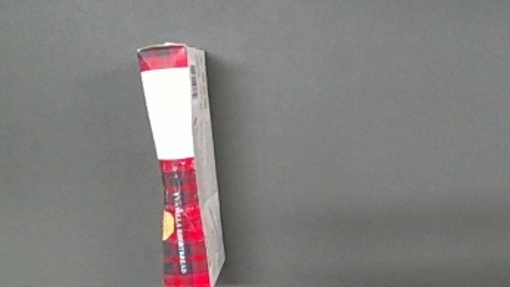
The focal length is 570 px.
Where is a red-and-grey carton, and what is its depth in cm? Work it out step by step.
Position in the image: (180, 174)
Edges: (160, 171), (216, 165)
Size in the image = sqrt((216 - 160)^2 + (171 - 165)^2) = 56 px
True size ≈ 5.0 cm
Distance = focal length * true size / size in the image = 570 * 5.0 / 56 = 50.9 cm
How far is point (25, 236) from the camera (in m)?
0.54
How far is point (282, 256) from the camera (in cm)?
55.0
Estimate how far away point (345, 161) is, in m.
0.53
